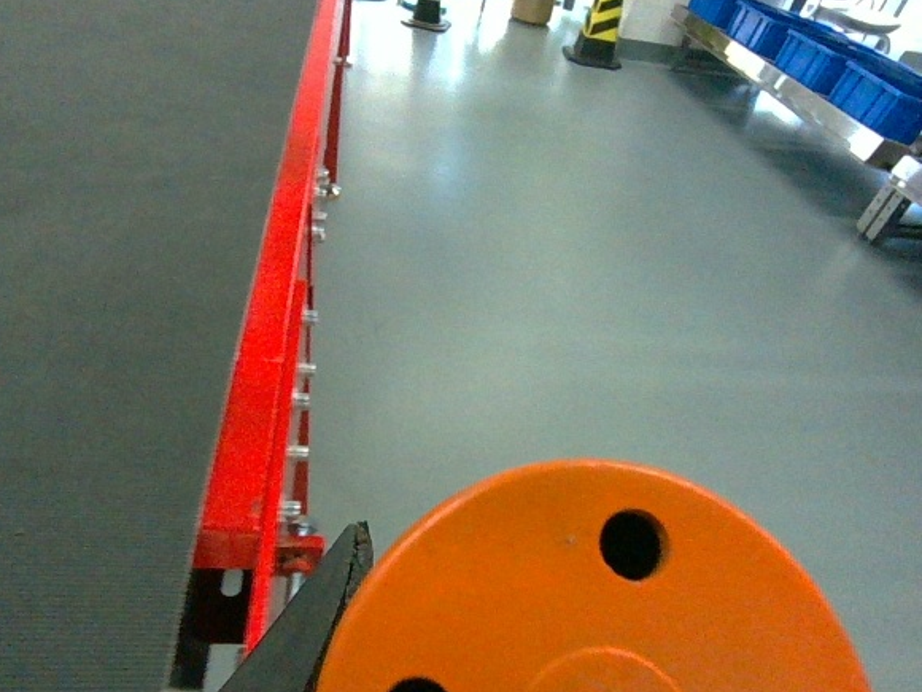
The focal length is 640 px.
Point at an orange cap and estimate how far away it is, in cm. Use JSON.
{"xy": [604, 622], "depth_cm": 6.8}
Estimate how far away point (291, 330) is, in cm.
42.8
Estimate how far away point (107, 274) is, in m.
0.443
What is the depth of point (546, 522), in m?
0.068
